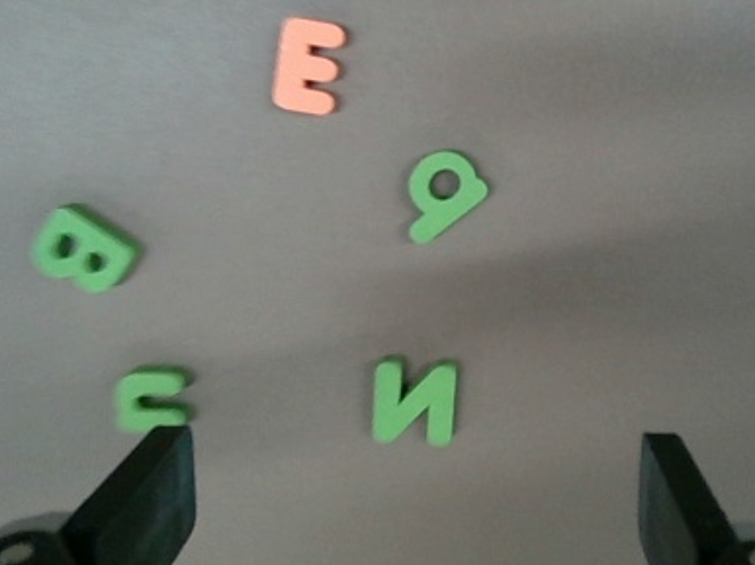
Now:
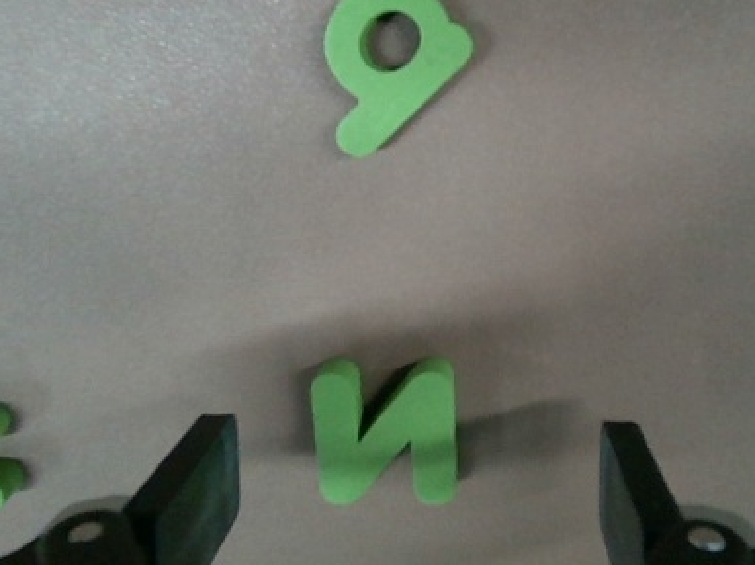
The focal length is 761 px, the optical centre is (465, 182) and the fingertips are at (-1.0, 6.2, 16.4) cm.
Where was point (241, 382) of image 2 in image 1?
[332, 366]
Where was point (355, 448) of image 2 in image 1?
[395, 409]
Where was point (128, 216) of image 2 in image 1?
[281, 264]
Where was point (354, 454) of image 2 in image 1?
[394, 412]
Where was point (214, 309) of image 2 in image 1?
[322, 322]
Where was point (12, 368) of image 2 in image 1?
[196, 347]
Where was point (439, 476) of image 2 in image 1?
[443, 429]
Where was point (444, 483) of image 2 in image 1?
[446, 434]
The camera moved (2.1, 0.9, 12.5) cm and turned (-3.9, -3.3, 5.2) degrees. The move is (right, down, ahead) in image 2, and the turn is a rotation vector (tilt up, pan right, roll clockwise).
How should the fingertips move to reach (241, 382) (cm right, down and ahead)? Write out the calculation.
In image 1: (332, 366)
Lens distortion: small
With the camera's turn undone = (332, 366) rotated by (3.9, 3.3, -5.2) degrees = (393, 320)
Parallax in x = 393 - 241 = 152 px
Pixels from centre = 393 - 465 = -72 px
Depth = (focal length · move right - pixels from centre · move ahead) / parallax = (761 · 2.1 - (-72) · 12.5) / 152 = (1598.1 - (-900)) / 152 = 2498.1 / 152 = 16.4 cm
Right of the camera = (x - centre x) · depth / focal length = (241 - 465) · 16.4 / 761 = -4.8 cm
Down from the camera = (y - centre y) · depth / focal length = (382 - 182) · 16.4 / 761 = 4.3 cm
Offset = (right, down, depth) - fingertips = (-4.8, 4.3, 16.4) - (-1.0, 6.2, 16.4) = (-3.8, -1.9, 0.0) cm
Between the fingers? no
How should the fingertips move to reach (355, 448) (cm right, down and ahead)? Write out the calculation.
In image 1: (395, 409)
Lens distortion: small
With the camera's turn undone = (395, 409) rotated by (3.9, 3.3, -5.2) degrees = (458, 356)
Parallax in x = 458 - 355 = 103 px
Pixels from centre = 458 - 465 = -7 px
Depth = (focal length · move right - pixels from centre · move ahead) / parallax = (761 · 2.1 - (-7) · 12.5) / 103 = (1598.1 - (-87.5)) / 103 = 1685.6 / 103 = 16.4 cm
Right of the camera = (x - centre x) · depth / focal length = (355 - 465) · 16.4 / 761 = -2.4 cm
Down from the camera = (y - centre y) · depth / focal length = (448 - 182) · 16.4 / 761 = 5.7 cm
Offset = (right, down, depth) - fingertips = (-2.4, 5.7, 16.4) - (-1.0, 6.2, 16.4) = (-1.4, -0.5, 0.0) cm
Between the fingers? yes
